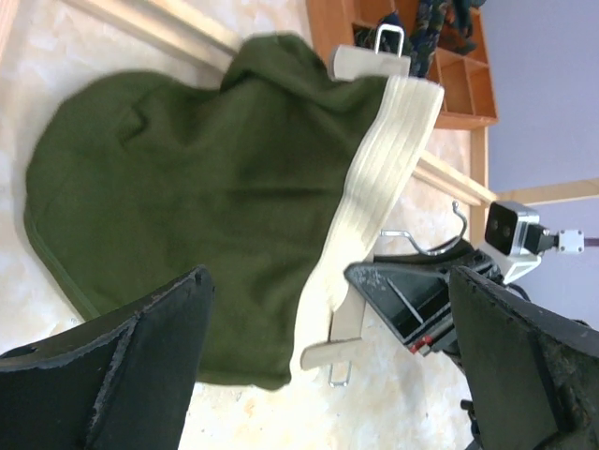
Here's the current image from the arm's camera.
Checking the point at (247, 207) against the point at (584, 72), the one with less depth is the point at (247, 207).
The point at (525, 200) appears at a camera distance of 0.564 m.
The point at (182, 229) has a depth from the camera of 0.297 m.
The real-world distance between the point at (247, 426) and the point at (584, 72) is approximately 0.691 m.
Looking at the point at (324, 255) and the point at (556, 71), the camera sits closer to the point at (324, 255).
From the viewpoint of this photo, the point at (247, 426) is 0.325 m away.
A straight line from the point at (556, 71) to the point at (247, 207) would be 0.611 m long.
